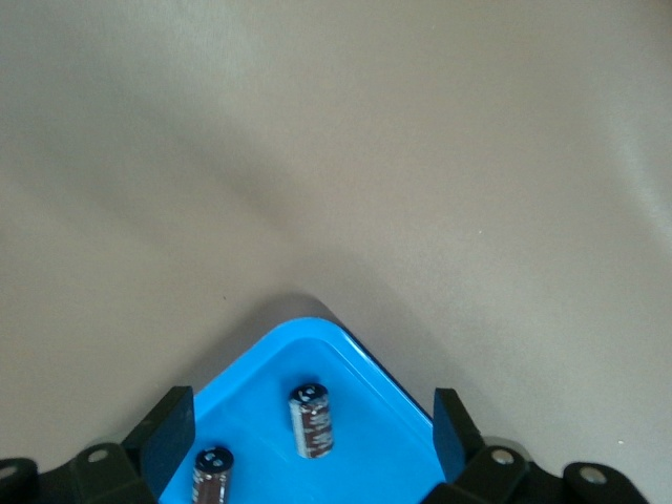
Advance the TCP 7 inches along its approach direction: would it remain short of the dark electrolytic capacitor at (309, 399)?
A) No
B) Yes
A
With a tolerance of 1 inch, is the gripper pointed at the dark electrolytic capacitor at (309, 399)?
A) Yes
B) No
B
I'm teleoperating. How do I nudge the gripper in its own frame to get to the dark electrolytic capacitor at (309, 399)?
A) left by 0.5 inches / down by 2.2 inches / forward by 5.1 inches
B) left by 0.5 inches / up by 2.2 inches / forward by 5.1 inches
A
